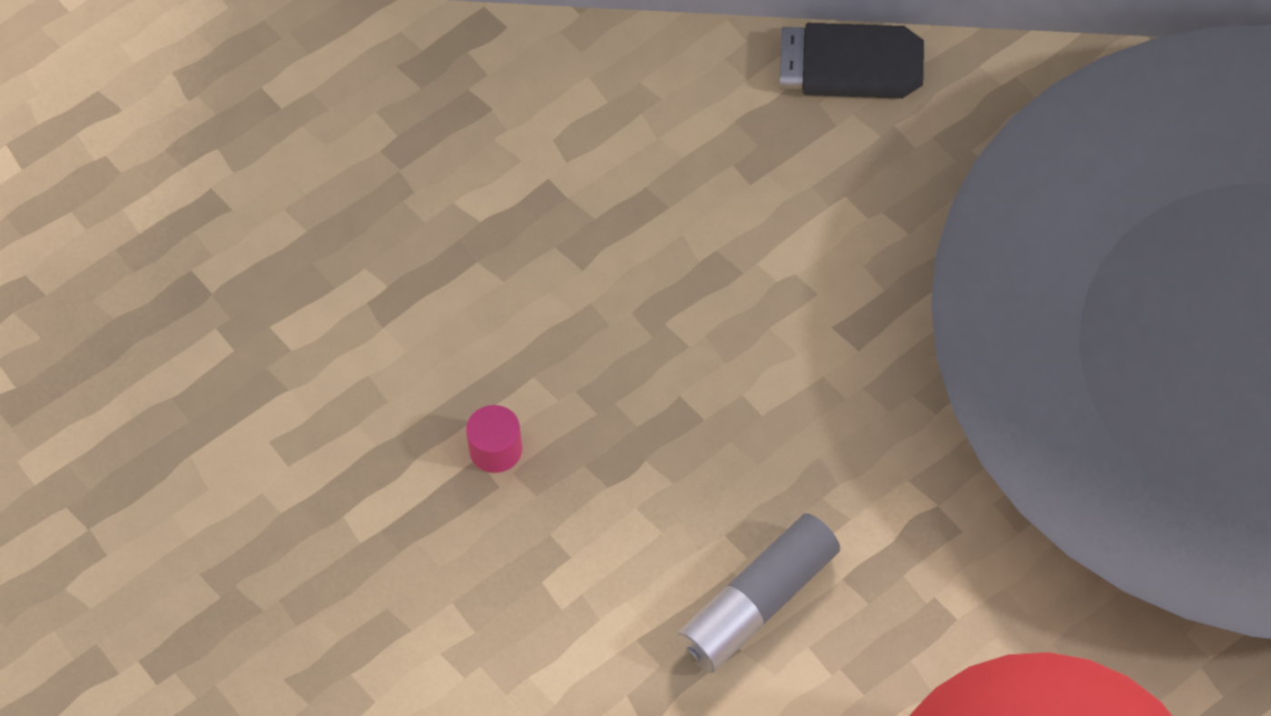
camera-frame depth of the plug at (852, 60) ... 88.2 cm
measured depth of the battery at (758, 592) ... 78.7 cm
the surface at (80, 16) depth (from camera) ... 90.7 cm
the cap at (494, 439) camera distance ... 81.4 cm
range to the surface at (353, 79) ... 89.3 cm
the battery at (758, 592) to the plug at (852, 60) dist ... 18.2 cm
